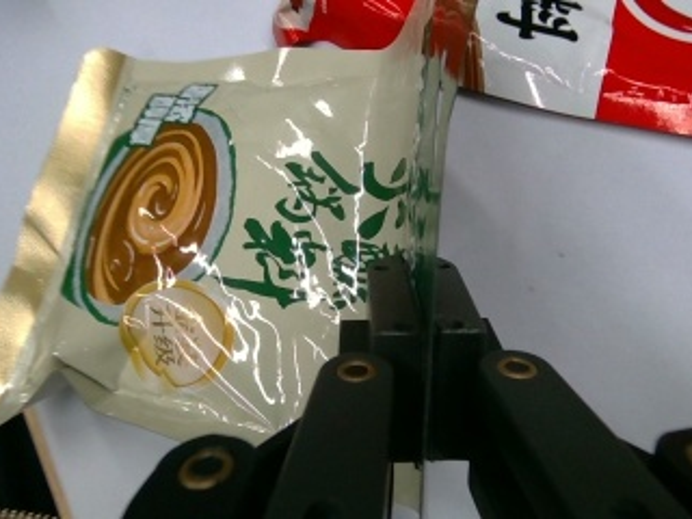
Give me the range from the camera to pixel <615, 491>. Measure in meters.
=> 0.046 metres.
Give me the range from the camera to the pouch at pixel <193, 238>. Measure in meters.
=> 0.128 metres.
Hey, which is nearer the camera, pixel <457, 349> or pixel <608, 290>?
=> Pixel <457, 349>.
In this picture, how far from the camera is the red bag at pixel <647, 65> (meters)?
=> 0.142 metres.
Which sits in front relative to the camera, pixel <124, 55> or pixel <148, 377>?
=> Pixel <148, 377>.
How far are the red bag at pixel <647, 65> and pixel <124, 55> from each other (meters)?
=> 0.174 metres.
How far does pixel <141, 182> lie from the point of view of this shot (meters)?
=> 0.136 metres.
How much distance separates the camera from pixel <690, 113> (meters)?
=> 0.135 metres.
